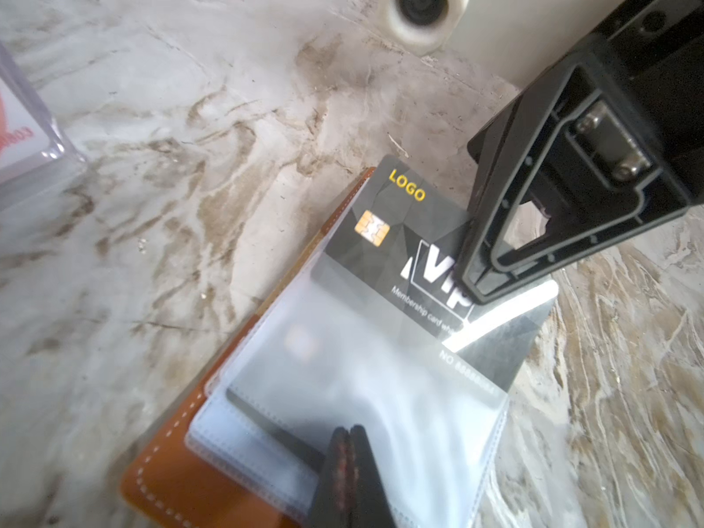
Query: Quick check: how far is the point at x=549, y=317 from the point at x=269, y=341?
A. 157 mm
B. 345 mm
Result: A
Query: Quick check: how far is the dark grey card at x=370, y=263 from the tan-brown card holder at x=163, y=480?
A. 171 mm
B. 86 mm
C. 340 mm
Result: B
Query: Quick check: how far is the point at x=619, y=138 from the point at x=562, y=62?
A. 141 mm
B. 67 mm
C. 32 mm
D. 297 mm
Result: C
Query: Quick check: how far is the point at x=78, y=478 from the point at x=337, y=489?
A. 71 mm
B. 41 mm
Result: A
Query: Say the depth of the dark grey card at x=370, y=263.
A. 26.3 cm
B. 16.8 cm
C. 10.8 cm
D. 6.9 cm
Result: C
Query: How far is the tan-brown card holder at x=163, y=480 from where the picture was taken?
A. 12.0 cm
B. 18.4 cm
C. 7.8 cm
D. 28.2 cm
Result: C
